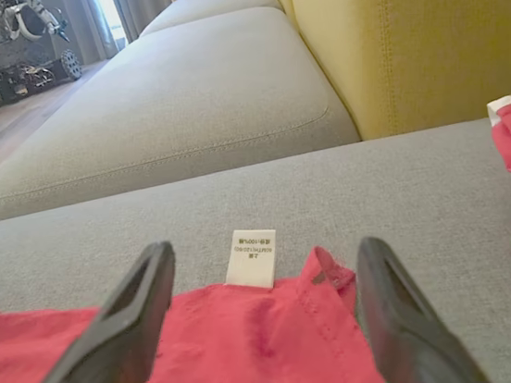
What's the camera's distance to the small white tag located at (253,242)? 272mm.
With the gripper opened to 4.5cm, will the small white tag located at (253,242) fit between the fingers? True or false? True.
